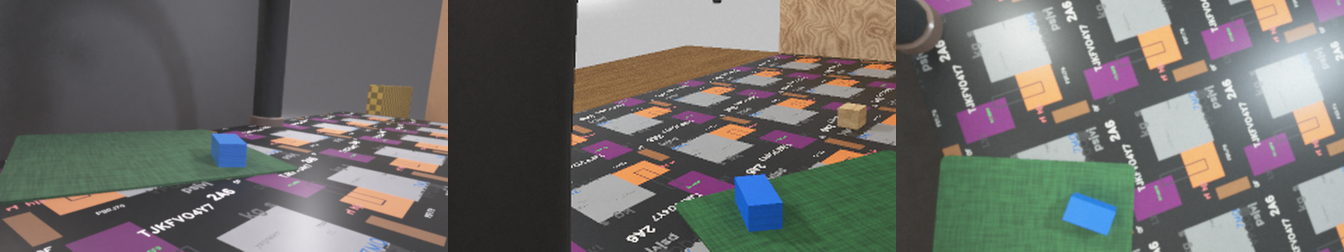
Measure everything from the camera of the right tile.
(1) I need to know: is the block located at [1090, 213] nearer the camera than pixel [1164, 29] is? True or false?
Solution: True
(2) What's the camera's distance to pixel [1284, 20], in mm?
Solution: 425 millimetres
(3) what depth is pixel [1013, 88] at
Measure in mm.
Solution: 421 millimetres
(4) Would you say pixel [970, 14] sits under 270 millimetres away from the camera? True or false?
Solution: False
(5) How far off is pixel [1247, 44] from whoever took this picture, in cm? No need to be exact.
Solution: 42 centimetres
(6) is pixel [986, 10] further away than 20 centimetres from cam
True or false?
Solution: True
